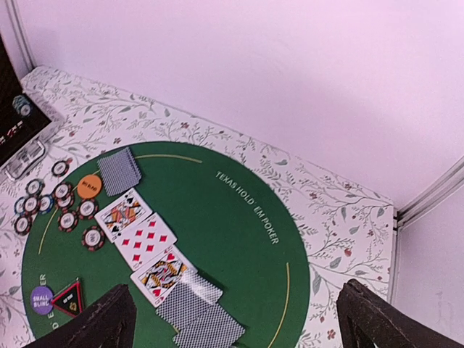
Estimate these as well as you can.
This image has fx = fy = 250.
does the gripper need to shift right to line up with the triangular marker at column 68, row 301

nope

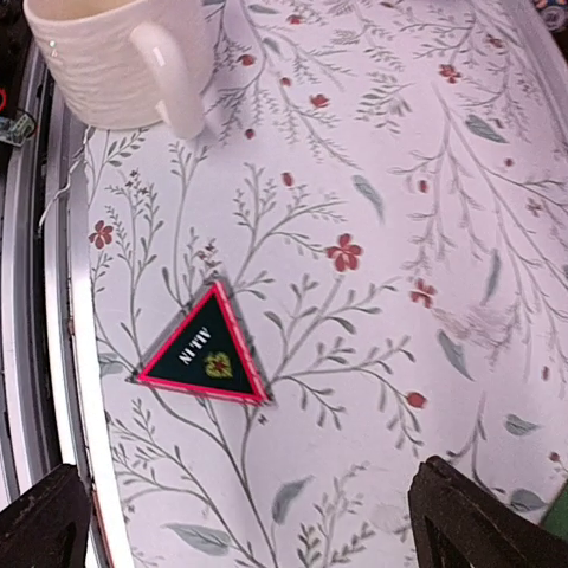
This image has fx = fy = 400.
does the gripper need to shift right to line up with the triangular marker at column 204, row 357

nope

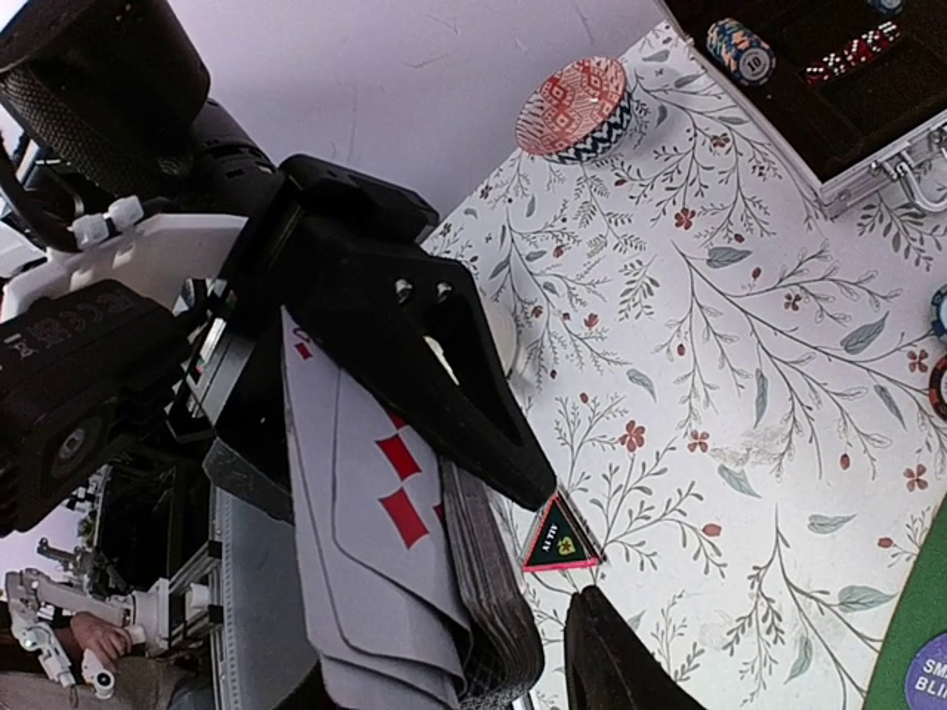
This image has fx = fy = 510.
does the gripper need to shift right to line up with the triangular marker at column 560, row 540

yep

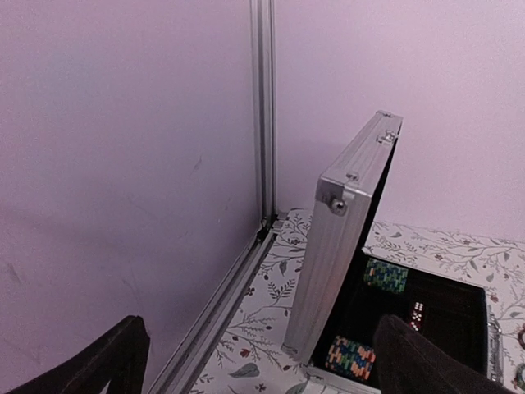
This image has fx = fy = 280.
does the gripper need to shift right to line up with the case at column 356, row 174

yep

